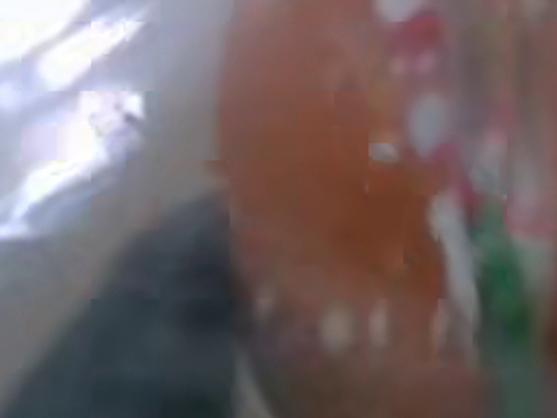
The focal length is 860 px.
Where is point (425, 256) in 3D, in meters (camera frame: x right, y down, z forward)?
(0.012, 0.004, 0.070)

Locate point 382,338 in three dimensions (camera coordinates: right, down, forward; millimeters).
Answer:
(9, 10, 70)

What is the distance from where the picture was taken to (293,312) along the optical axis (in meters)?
0.07

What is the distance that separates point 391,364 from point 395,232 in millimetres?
11

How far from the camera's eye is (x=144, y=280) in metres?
0.07

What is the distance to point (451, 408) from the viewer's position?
6.9 cm

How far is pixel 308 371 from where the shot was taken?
7.2 centimetres

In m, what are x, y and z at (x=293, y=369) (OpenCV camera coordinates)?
(0.001, 0.013, 0.072)

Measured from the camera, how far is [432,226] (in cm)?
7.0

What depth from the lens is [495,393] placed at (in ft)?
0.23

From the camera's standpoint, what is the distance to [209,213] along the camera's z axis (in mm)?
76

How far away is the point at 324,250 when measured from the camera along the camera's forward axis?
0.238 ft

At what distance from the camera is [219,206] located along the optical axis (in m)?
0.08
